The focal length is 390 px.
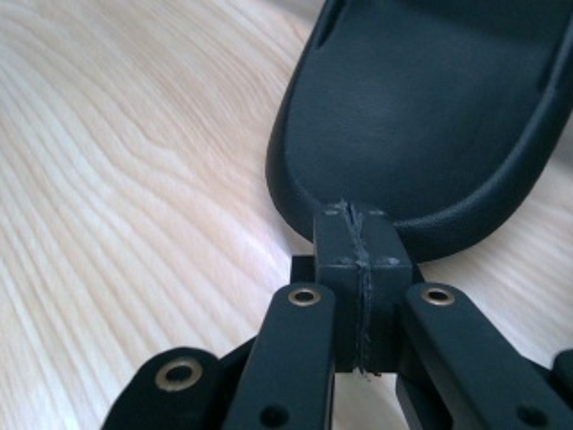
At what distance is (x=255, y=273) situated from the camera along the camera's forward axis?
13.4 centimetres

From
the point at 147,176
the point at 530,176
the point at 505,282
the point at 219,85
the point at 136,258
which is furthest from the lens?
the point at 219,85

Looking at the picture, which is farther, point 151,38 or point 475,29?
point 151,38

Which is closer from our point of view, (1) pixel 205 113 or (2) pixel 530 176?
(2) pixel 530 176

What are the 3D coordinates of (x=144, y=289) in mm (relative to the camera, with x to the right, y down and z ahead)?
(-49, 26, 139)

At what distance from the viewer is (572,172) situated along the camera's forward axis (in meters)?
0.13

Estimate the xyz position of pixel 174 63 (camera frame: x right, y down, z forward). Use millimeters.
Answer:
(-58, -79, 207)

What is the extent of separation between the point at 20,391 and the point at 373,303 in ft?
0.39

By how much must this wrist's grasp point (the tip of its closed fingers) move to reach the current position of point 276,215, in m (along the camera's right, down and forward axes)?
(-0.021, -0.006, 0.033)

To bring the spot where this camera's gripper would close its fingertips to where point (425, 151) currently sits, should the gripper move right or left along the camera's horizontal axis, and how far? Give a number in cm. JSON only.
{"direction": "right", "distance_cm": 2.0}

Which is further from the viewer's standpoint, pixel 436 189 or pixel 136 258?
pixel 136 258

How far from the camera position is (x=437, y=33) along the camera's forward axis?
0.417ft

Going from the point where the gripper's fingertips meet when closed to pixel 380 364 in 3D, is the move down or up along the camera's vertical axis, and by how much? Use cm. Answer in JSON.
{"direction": "down", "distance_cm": 2.4}

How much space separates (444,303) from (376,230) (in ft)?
0.08

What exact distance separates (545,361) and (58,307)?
0.16 m

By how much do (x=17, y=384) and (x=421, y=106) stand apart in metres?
0.15

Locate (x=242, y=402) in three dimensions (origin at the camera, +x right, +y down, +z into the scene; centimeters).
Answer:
(-0.5, 2.4, 5.0)

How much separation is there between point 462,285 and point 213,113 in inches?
5.05

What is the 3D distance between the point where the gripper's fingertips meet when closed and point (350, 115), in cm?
4.1

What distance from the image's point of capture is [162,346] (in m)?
0.13

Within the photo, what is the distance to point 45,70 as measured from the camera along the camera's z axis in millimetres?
225

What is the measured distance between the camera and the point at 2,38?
0.832 feet

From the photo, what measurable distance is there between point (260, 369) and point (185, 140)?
13.8 centimetres

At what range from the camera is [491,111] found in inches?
3.90

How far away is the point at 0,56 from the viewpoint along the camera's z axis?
9.51 inches

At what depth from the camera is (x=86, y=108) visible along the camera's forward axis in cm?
20.0

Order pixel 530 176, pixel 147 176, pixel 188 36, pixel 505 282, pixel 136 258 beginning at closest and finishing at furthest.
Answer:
pixel 530 176 < pixel 505 282 < pixel 136 258 < pixel 147 176 < pixel 188 36
